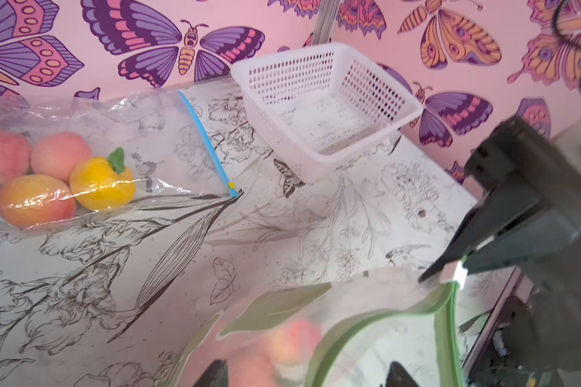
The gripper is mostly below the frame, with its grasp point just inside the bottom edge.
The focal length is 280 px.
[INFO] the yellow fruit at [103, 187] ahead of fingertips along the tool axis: 28.0 centimetres.
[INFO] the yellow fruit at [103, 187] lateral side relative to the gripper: Left.
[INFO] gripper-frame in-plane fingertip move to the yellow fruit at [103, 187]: 26.3 centimetres left, then 4.6 centimetres down.
